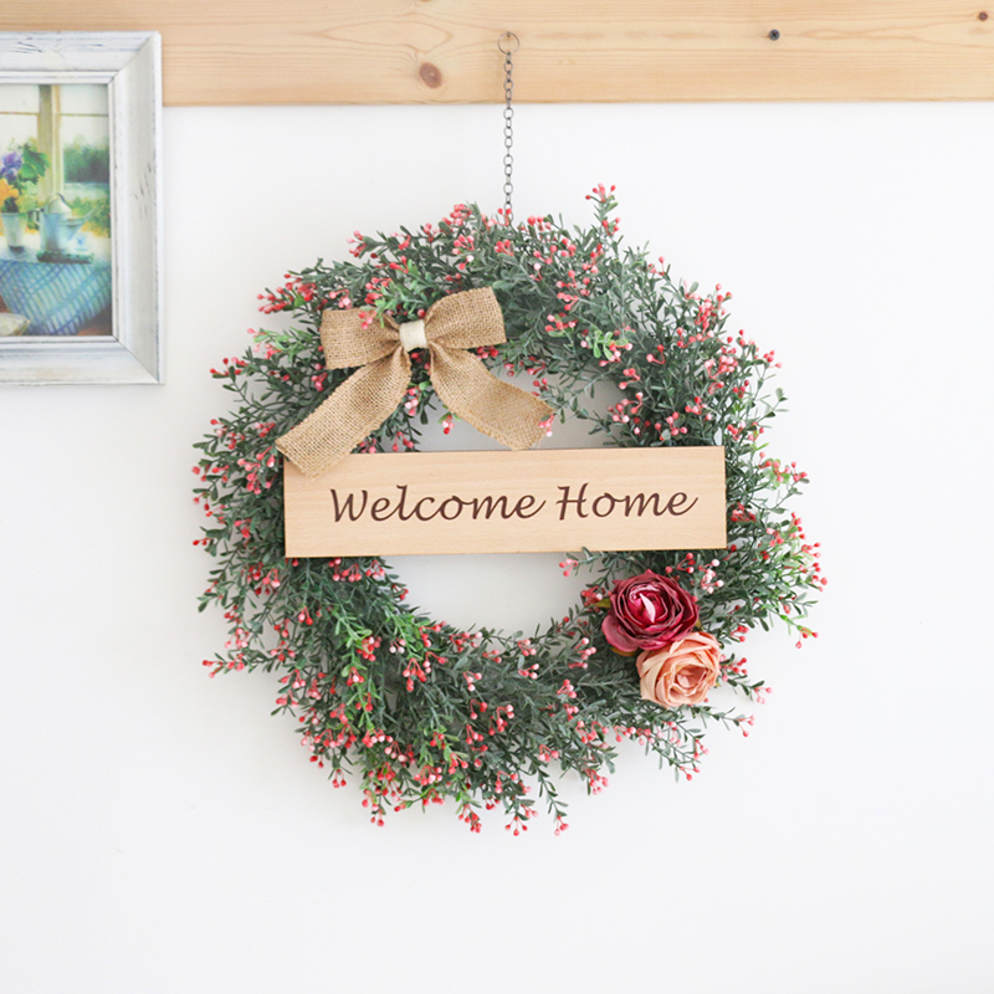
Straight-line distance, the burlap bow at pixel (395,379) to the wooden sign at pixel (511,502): 11.8cm.
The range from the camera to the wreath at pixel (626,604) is 79.2cm.
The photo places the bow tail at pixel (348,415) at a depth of 78.4cm.
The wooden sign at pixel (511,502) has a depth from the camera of 80.2cm.
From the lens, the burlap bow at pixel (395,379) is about 78.7cm away.
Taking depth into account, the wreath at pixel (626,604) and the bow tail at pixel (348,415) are 23.4cm apart.
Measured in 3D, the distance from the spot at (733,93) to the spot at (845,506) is 31.9cm.
